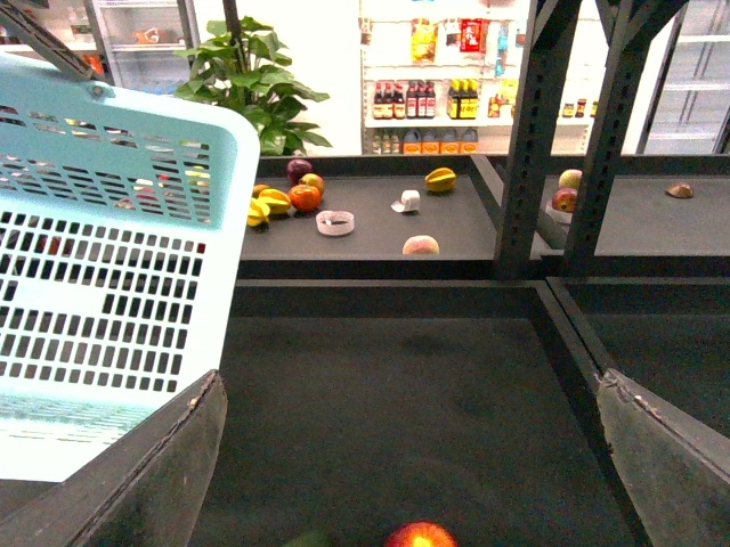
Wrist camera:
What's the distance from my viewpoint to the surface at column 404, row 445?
640 mm
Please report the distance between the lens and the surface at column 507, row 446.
635 mm
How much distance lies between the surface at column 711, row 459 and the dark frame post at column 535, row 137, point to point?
751 mm
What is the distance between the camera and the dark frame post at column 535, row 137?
739 mm
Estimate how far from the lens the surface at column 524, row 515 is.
546 mm
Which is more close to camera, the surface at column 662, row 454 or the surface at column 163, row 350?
The surface at column 662, row 454
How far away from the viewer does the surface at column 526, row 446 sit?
633 mm
